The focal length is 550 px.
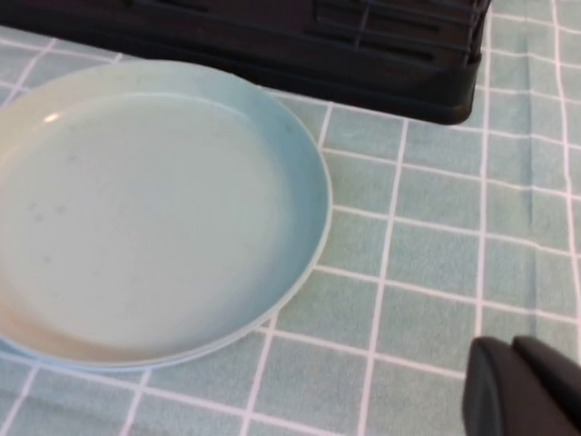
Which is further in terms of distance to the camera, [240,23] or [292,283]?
[240,23]

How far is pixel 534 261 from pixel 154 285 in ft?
0.660

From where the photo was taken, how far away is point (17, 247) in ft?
0.931

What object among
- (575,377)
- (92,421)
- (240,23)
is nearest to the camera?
(575,377)

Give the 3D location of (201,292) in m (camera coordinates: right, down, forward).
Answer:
(-0.041, 0.034, 0.275)

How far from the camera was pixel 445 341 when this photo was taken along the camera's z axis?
268 millimetres

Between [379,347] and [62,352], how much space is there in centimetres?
14.5

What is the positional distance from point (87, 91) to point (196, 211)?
0.107 meters

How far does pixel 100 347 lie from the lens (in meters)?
0.252

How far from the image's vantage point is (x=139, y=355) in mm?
250

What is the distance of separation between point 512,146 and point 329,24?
0.495ft

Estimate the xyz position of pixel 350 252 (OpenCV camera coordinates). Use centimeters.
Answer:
(3.7, 1.5, 29.6)

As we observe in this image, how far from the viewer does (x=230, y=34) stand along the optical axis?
379mm

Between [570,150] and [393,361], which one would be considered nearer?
[393,361]

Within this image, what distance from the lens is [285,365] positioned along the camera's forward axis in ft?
0.842

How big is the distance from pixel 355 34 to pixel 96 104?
18.1 centimetres

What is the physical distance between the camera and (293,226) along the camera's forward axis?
0.298 m

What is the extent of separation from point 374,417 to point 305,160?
14.3 centimetres

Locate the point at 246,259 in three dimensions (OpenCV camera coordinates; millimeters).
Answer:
(-19, 18, 287)

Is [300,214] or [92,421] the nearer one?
[92,421]

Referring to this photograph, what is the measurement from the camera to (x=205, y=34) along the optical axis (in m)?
0.378

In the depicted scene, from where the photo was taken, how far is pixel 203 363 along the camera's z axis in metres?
0.254

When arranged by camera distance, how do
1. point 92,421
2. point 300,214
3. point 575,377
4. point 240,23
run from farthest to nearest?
point 240,23
point 300,214
point 92,421
point 575,377
